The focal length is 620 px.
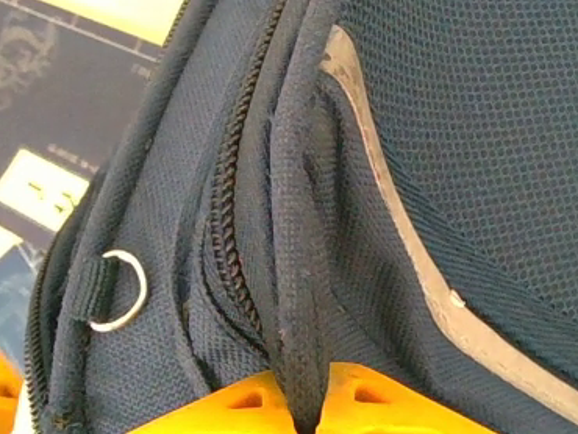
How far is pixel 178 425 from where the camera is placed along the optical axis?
7.5cm

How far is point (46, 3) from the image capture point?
372 mm

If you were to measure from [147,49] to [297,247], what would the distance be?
289mm

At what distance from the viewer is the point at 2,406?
6.73 inches

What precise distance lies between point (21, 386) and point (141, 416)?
0.293 ft

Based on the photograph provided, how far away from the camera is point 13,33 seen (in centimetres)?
37.5

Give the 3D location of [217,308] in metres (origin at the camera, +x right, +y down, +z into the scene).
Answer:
(-0.011, 0.014, 0.098)

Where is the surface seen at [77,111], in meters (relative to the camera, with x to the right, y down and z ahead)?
(-0.120, -0.060, 0.351)

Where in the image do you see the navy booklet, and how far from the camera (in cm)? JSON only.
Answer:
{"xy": [30, 128], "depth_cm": 35.7}

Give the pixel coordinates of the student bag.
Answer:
(563, 117)

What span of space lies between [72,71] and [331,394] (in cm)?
32.2

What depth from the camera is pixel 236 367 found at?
0.10 meters

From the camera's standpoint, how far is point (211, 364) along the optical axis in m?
0.10

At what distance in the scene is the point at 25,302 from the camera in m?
0.36

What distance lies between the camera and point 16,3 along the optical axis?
14.96 inches
